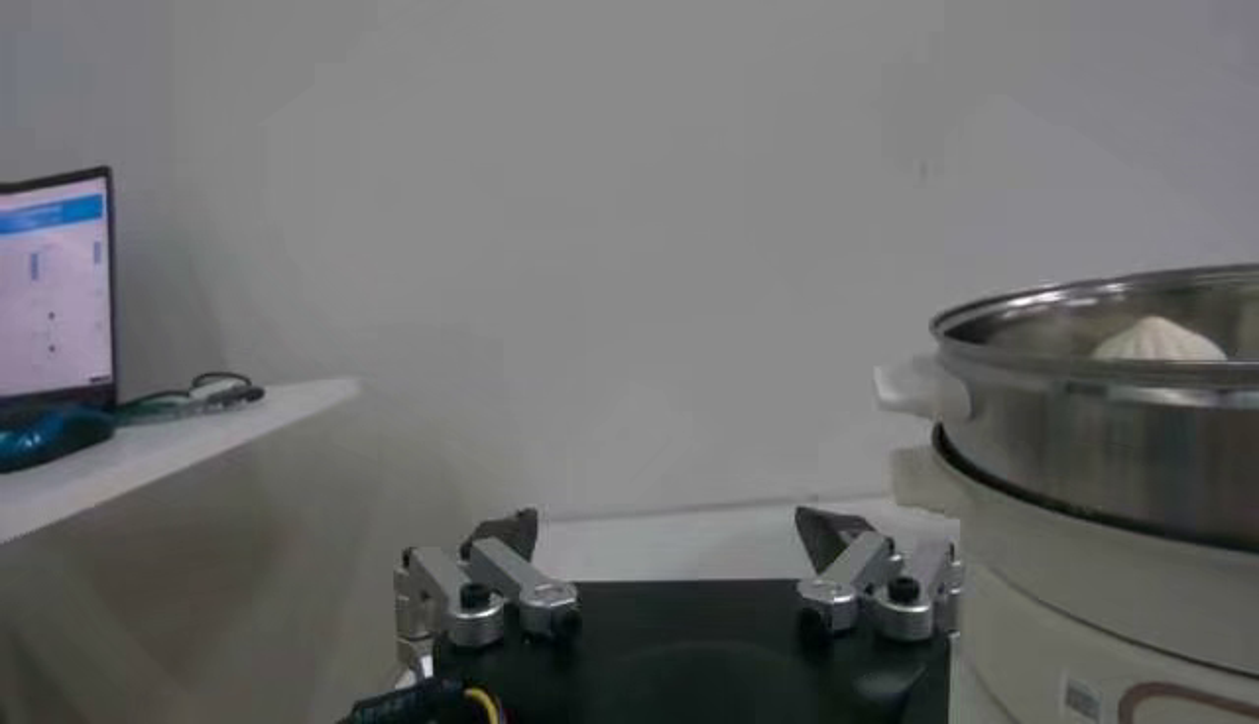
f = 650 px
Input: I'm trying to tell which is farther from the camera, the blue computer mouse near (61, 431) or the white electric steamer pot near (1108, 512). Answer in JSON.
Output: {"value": "blue computer mouse"}
